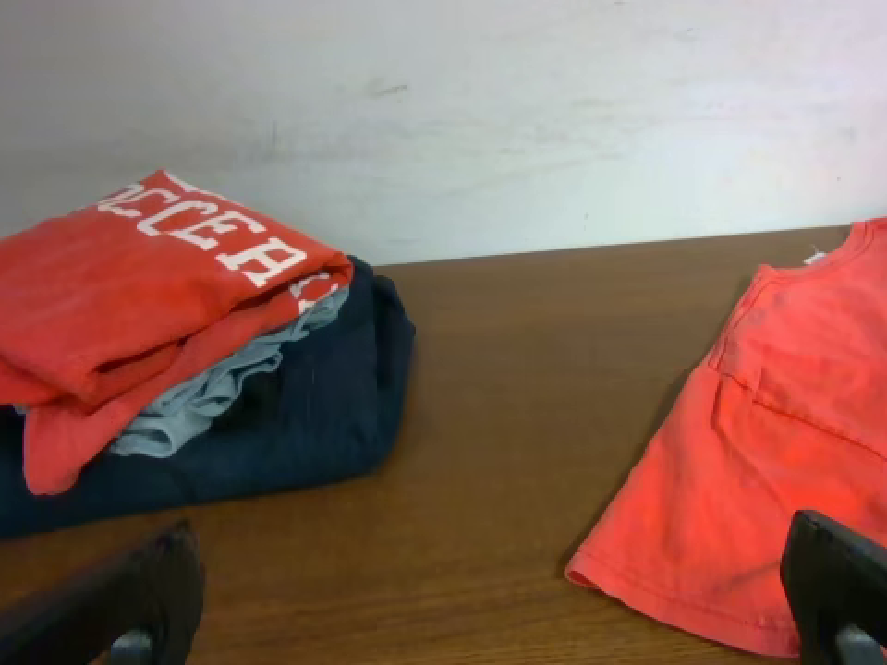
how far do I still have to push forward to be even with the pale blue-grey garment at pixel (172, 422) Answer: Roughly 191 mm.
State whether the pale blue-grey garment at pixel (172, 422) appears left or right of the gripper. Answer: Left, judging by the image.
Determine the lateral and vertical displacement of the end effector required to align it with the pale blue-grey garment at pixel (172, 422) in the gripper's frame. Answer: Move 171 mm left and 108 mm down.
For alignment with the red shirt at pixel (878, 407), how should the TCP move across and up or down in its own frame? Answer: You'd move 241 mm right and 135 mm down.
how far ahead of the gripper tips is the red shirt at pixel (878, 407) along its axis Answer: Approx. 248 mm.
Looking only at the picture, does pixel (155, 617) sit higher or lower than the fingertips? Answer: Pixel (155, 617) is lower in the picture.
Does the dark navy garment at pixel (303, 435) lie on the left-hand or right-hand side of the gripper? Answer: Hmm, left.
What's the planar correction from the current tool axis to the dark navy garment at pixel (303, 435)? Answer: It's 108 mm left and 126 mm down.
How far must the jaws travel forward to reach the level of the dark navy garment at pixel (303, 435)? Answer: Something like 205 mm.
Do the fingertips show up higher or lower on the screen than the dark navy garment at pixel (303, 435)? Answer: In the image, the fingertips appear lower than the dark navy garment at pixel (303, 435).
